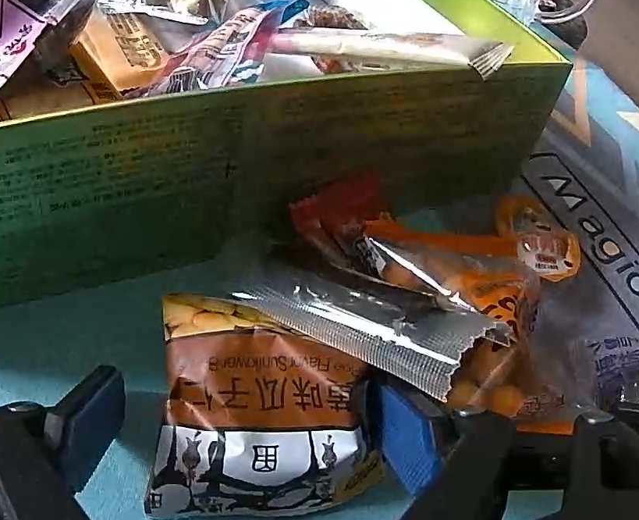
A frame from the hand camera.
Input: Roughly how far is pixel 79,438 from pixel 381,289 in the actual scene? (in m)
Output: Roughly 0.09 m
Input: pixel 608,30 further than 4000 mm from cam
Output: No
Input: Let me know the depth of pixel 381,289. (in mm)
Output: Roughly 160 mm
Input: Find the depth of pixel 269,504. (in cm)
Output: Roughly 13 cm
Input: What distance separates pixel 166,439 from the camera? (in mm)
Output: Roughly 125 mm
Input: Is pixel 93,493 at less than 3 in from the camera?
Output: No
